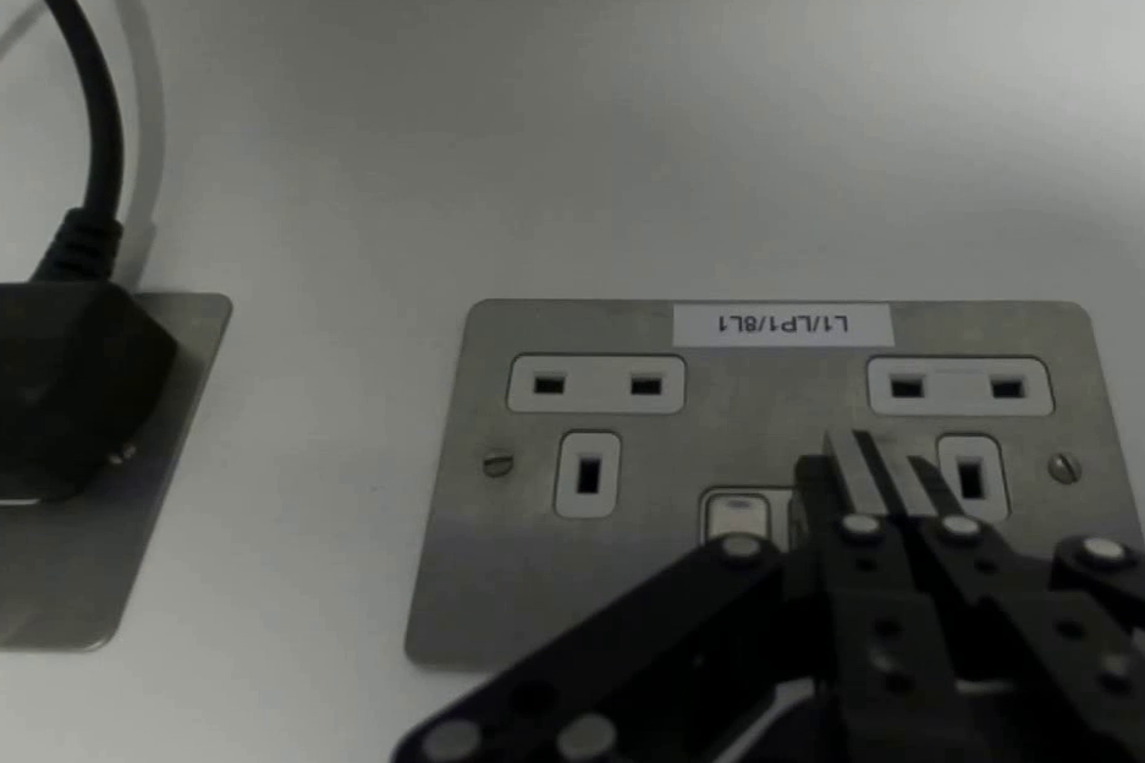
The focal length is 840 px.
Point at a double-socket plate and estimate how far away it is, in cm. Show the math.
Position in the image: (770, 416)
Edge pixels: (432, 496), (1103, 371)
Size in pixels = √((1103 − 432)² + (496 − 371)²) = 683 px
Physical size ≈ 15.0 cm
Depth = focal length × physical size / size in pixels = 840 × 15.0 / 683 = 18.4 cm
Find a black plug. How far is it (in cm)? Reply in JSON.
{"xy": [38, 393], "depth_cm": 16.6}
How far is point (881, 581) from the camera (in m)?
0.111
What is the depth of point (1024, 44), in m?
0.241
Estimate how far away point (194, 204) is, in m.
0.222
